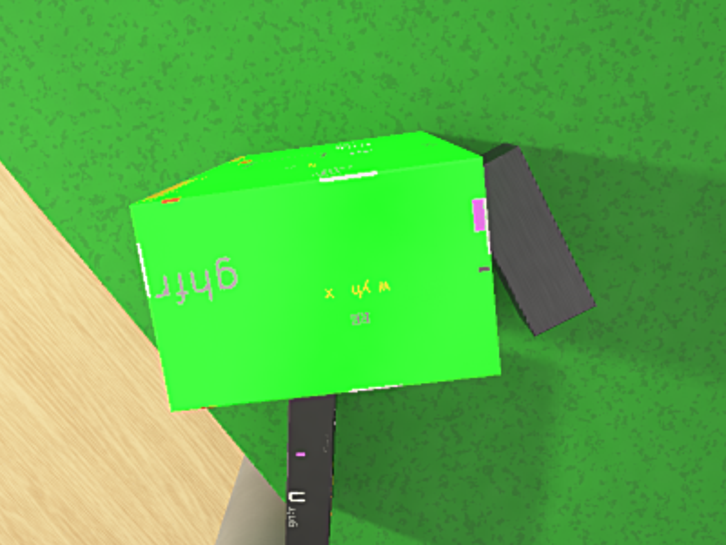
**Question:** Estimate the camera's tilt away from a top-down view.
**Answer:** 12°.

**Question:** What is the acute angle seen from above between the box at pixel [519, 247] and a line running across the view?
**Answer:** 62°.

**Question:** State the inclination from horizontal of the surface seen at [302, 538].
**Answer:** 0°.

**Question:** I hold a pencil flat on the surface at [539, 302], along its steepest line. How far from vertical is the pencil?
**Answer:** 90°.

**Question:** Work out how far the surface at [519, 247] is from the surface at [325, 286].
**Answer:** 8 in.

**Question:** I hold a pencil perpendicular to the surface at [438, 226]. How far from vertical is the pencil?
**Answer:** 0°.

